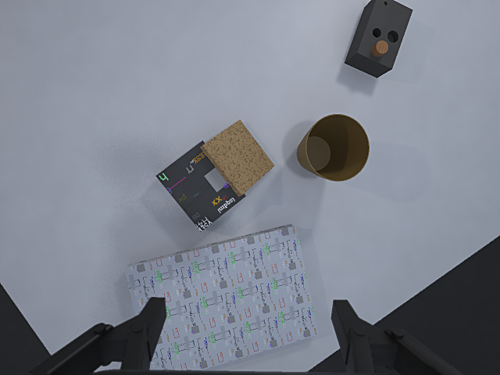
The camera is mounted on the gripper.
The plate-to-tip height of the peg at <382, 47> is 0.5 inches.
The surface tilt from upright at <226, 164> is 62 degrees.
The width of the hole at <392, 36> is 0.7 inches.
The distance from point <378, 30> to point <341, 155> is 7.5 inches.
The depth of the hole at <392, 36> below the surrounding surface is 0.5 inches.
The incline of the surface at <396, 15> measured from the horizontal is 0 degrees.
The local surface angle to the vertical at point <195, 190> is 90 degrees.
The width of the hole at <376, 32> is 0.5 inches.
